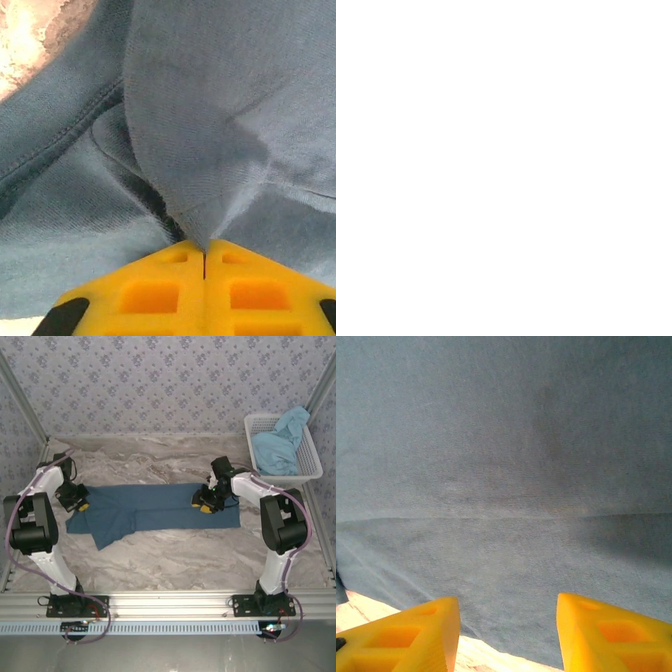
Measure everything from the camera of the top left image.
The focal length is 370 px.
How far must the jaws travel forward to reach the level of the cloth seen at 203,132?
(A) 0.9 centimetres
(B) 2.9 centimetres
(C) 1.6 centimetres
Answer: B
